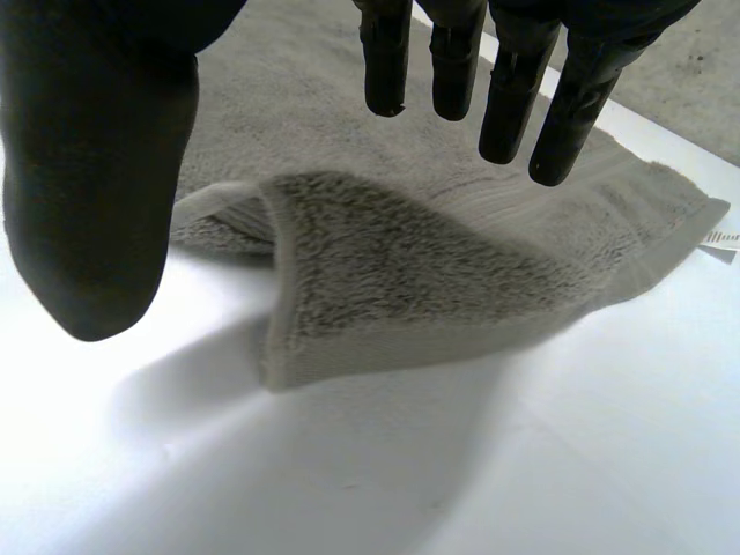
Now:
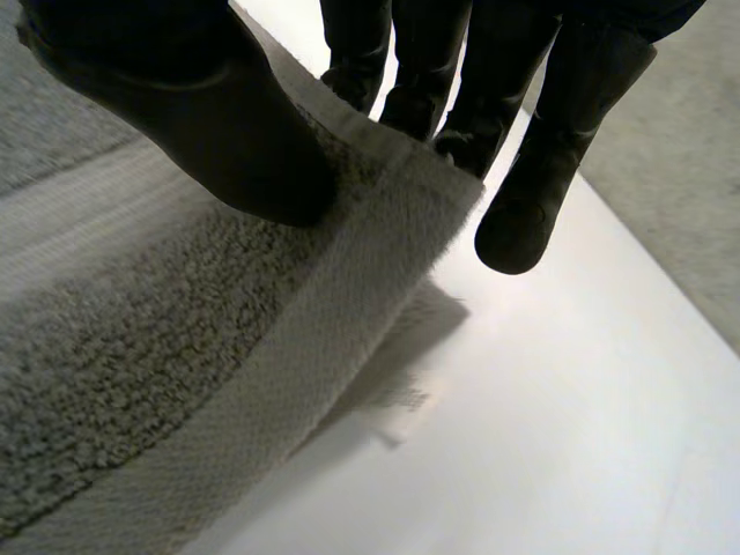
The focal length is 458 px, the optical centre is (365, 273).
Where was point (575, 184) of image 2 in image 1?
[726, 168]
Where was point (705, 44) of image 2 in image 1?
out of view
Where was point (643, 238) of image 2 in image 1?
out of view
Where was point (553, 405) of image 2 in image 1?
out of view
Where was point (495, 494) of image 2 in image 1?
out of view
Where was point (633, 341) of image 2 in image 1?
out of view
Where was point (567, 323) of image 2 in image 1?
out of view
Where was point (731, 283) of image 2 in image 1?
out of view
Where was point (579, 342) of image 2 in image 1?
out of view
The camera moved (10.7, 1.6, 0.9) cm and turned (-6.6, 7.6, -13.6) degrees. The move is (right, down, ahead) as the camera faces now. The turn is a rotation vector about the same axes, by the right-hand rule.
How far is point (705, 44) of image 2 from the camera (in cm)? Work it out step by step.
In image 1: out of view, so can't triangulate
Depth by eye ≈ 45.3 cm
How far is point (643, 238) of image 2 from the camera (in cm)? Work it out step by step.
In image 1: out of view, so can't triangulate
Depth by eye ≈ 53.5 cm
